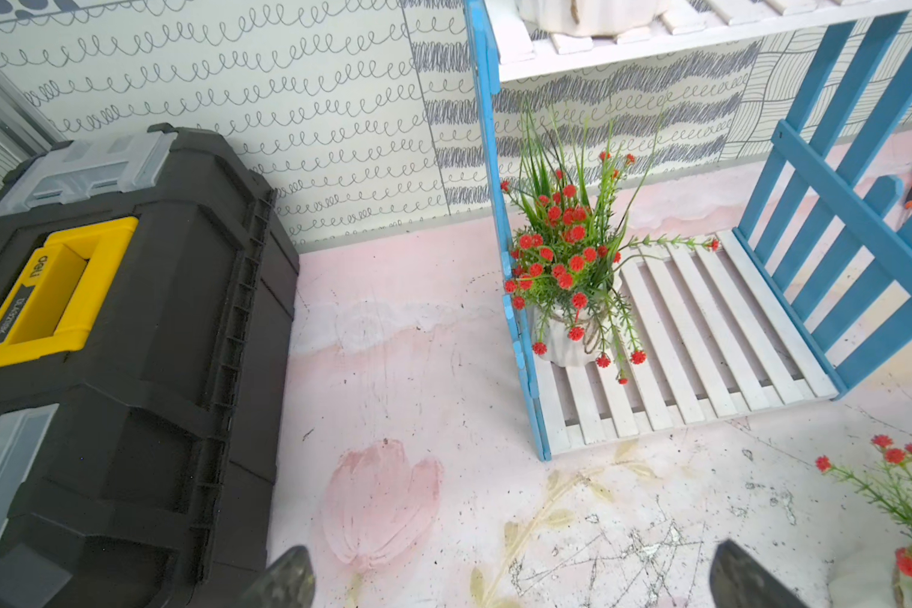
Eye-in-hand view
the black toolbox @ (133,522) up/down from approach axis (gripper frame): down by 10 cm
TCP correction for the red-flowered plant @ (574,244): right by 4 cm; up by 2 cm
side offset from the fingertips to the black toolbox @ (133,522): left by 21 cm
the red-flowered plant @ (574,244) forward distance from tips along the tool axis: 20 cm
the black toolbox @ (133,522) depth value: 22 cm
